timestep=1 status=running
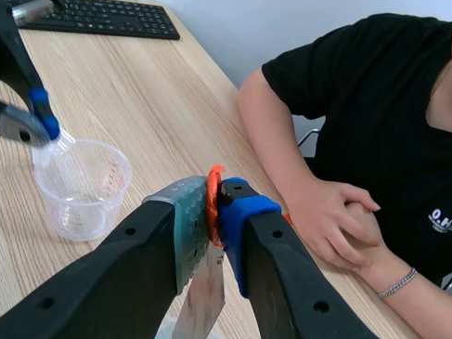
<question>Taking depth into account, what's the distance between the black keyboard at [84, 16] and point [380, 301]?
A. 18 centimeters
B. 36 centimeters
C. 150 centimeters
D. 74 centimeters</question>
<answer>D. 74 centimeters</answer>
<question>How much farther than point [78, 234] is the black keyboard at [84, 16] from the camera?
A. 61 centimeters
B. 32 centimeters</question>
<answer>B. 32 centimeters</answer>
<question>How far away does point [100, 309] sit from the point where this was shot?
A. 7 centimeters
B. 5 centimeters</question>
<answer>A. 7 centimeters</answer>
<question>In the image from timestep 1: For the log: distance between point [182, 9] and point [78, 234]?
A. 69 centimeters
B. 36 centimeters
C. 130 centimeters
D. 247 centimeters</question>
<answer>A. 69 centimeters</answer>
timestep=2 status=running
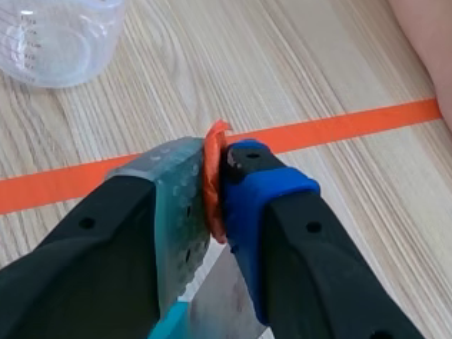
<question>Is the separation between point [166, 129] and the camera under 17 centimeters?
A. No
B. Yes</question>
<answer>A. No</answer>
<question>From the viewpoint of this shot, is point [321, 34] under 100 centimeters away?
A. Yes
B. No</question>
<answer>A. Yes</answer>
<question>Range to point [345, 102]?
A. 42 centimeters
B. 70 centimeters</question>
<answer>A. 42 centimeters</answer>
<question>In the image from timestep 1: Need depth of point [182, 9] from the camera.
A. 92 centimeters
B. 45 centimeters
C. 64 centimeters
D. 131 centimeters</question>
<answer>A. 92 centimeters</answer>
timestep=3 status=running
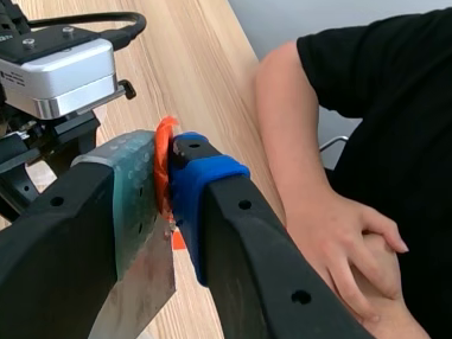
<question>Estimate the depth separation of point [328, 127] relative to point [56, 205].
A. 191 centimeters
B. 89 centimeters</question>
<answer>B. 89 centimeters</answer>
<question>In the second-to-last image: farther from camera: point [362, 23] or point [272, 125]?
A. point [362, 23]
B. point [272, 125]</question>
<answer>A. point [362, 23]</answer>
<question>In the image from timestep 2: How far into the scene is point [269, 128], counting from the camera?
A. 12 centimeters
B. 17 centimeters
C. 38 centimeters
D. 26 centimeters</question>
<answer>C. 38 centimeters</answer>
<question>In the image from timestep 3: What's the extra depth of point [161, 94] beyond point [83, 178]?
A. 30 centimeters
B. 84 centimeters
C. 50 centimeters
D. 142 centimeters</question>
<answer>C. 50 centimeters</answer>
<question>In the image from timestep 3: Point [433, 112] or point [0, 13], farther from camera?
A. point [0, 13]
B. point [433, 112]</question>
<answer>B. point [433, 112]</answer>
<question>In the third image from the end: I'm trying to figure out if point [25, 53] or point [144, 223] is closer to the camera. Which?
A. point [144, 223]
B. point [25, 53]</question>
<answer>A. point [144, 223]</answer>
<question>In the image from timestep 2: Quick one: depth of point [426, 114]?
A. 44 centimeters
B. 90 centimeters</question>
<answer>A. 44 centimeters</answer>
